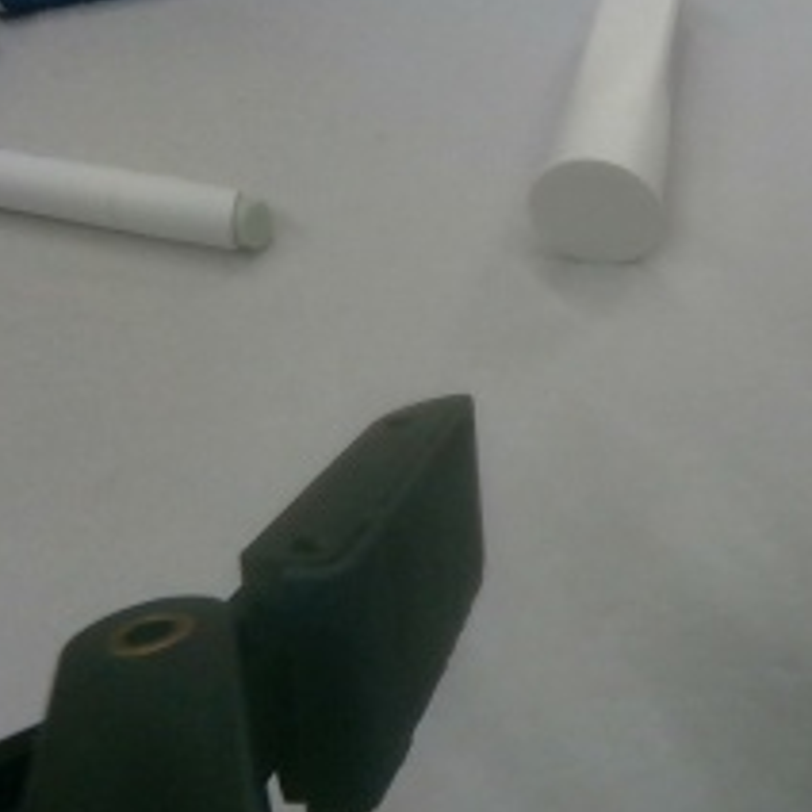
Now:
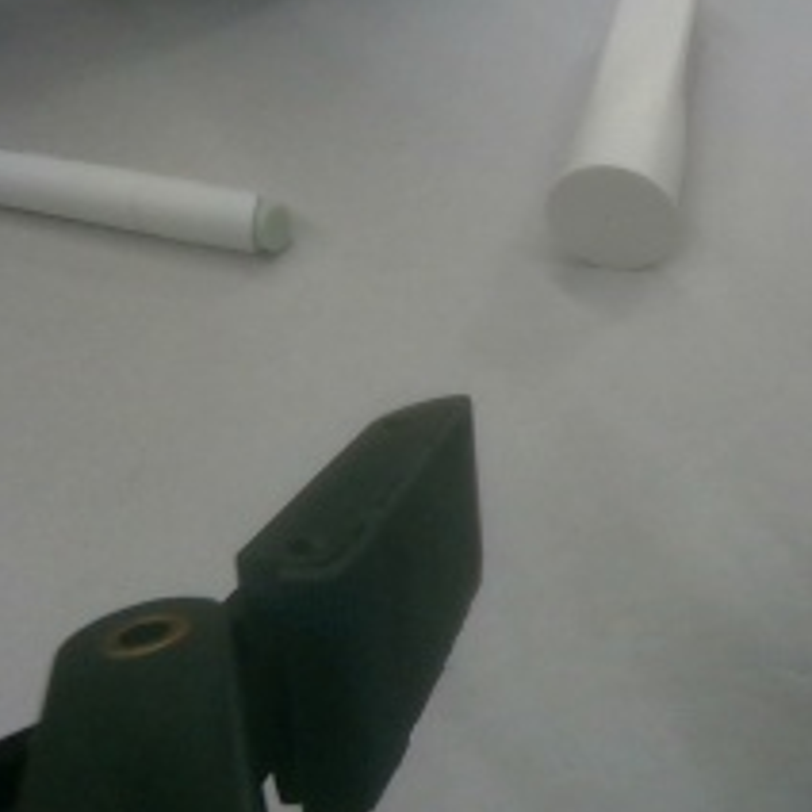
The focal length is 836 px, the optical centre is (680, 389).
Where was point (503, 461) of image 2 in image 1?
[489, 459]
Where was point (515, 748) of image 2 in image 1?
[502, 749]
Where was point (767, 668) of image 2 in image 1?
[756, 665]
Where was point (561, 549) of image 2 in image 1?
[547, 547]
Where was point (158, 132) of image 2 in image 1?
[136, 127]
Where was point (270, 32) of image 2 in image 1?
[249, 25]
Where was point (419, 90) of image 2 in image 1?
[401, 83]
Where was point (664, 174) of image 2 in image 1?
[648, 167]
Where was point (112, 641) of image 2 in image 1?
on the gripper
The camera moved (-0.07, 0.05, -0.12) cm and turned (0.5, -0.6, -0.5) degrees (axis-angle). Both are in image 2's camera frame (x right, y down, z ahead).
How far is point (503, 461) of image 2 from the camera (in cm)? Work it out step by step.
Same point in image 1: (489, 459)
Lens distortion: small
With the camera's turn undone = (489, 459) rotated by (-0.5, 0.6, 0.5) degrees = (497, 465)
Parallax in x = 497 - 503 = -6 px, too small to triangulate
Depth by eye ≈ 15.1 cm
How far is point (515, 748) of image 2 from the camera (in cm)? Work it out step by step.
Same point in image 1: (502, 749)
Lens distortion: small
With the camera's turn undone = (502, 749) rotated by (-0.5, 0.6, 0.5) degrees = (507, 755)
Parallax in x = 507 - 515 = -8 px, too small to triangulate
Depth by eye ≈ 12.5 cm
